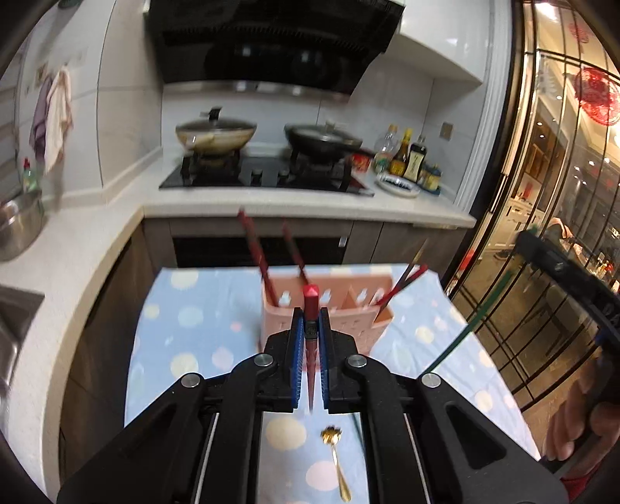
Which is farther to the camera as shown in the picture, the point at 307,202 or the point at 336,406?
the point at 307,202

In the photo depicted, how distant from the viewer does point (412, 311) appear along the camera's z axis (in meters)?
0.481

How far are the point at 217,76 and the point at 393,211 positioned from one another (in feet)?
3.039

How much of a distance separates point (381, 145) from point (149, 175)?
3.733ft

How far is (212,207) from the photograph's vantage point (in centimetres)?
62.1

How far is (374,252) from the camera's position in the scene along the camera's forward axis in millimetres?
888

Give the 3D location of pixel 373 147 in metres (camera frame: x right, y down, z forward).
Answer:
(0.355, -0.589, 1.220)

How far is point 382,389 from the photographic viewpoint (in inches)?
2.42

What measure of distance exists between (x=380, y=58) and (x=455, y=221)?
92.1cm

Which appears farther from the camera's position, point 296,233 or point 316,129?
point 316,129

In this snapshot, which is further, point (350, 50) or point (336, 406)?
point (350, 50)

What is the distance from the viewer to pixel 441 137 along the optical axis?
1059 millimetres

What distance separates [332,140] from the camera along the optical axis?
2.523 feet

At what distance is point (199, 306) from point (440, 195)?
1.203 metres

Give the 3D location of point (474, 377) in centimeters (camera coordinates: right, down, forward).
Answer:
(32.5, 25.0, 34.2)

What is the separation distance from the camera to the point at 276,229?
72.6 cm

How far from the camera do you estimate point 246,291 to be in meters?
0.441

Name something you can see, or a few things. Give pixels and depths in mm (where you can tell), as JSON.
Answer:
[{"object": "small gold spoon", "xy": [335, 461]}, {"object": "red chopstick", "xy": [310, 306], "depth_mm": 107}, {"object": "dotted tablecloth", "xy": [186, 310], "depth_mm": 379}, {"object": "pink basket", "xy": [333, 308]}]
